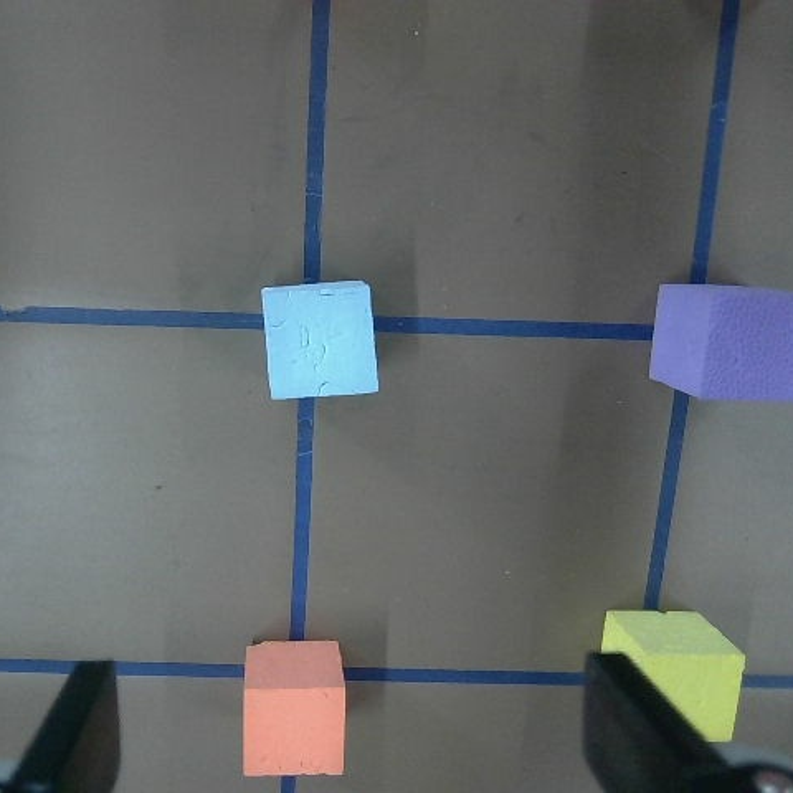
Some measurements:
The sideways correction needed to align the end effector with the block at 294,678 is 0.4 inches to the left.
Along the tool axis, the block at 294,678 sits beyond the tool tip by 11.8 inches.
